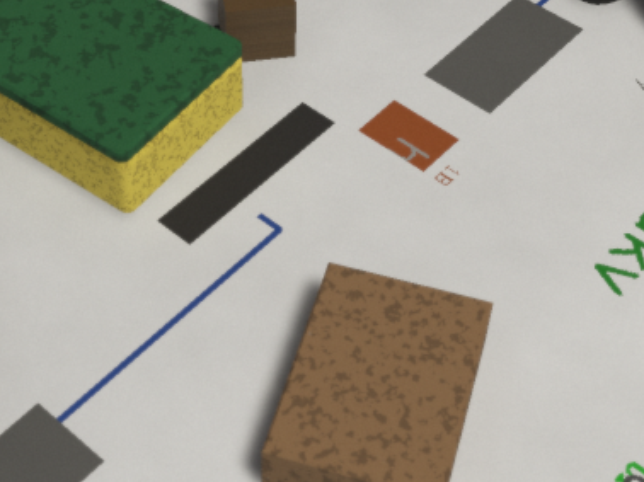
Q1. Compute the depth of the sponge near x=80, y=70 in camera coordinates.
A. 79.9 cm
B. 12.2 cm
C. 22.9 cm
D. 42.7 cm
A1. D. 42.7 cm

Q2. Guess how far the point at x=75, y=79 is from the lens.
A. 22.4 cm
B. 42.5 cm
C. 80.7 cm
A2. B. 42.5 cm

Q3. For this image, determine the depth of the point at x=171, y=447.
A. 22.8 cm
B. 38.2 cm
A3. B. 38.2 cm

